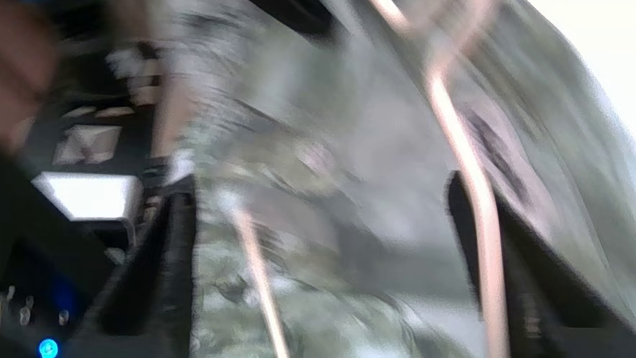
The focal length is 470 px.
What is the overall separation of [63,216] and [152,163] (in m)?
0.194

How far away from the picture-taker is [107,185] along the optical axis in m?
0.481

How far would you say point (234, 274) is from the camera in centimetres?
37.9

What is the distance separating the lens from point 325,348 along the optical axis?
12.97 inches

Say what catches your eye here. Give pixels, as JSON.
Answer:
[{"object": "hanger", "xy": [267, 305]}]

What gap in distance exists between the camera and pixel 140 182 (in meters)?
0.497

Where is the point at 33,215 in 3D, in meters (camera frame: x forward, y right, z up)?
(0.293, -0.187, -0.024)

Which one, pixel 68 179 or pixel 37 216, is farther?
pixel 68 179

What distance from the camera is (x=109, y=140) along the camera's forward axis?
527mm

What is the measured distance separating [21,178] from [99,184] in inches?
7.94

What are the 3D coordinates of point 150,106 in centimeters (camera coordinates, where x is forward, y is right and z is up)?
(56.2, -20.5, 8.8)

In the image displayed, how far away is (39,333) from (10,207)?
20.6 cm

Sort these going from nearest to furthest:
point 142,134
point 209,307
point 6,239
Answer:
point 6,239
point 209,307
point 142,134

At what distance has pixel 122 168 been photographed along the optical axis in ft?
1.640

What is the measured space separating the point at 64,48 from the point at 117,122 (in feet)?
0.313

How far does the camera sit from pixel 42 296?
1.401 ft

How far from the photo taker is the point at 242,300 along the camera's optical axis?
1.198 ft

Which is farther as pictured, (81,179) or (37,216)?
(81,179)
